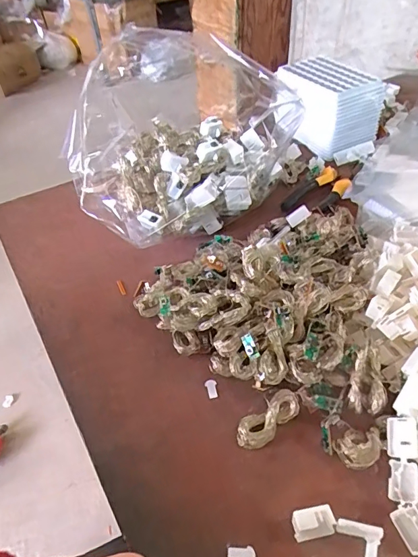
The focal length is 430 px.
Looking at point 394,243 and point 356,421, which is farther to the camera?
point 394,243

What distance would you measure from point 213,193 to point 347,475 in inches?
11.90

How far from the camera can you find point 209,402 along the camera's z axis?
0.362 meters

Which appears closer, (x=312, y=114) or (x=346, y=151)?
(x=346, y=151)

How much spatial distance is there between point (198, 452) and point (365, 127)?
0.508m

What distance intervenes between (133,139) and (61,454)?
2.881ft

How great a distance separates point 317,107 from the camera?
69.8cm

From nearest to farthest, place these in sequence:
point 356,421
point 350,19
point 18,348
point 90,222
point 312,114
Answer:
1. point 356,421
2. point 90,222
3. point 312,114
4. point 350,19
5. point 18,348

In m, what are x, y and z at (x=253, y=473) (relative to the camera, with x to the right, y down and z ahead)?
(0.033, 0.143, 0.319)

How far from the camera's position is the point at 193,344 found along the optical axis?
1.297 feet

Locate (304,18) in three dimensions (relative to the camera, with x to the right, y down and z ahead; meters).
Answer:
(0.254, -0.693, 1.159)

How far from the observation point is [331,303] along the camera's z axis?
0.385 meters

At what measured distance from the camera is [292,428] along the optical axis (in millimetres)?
340

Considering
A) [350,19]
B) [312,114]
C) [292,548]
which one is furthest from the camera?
[350,19]

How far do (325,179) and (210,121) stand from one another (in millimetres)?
167

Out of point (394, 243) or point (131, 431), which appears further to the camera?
point (394, 243)

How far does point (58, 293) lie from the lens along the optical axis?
17.98 inches

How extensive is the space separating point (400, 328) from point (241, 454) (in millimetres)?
160

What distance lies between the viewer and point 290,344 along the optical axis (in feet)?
1.227

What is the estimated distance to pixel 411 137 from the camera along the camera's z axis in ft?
2.136

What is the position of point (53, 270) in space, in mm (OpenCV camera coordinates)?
(-174, -9, 486)

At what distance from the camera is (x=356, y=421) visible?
34.6 cm

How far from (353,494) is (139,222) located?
32.8 centimetres
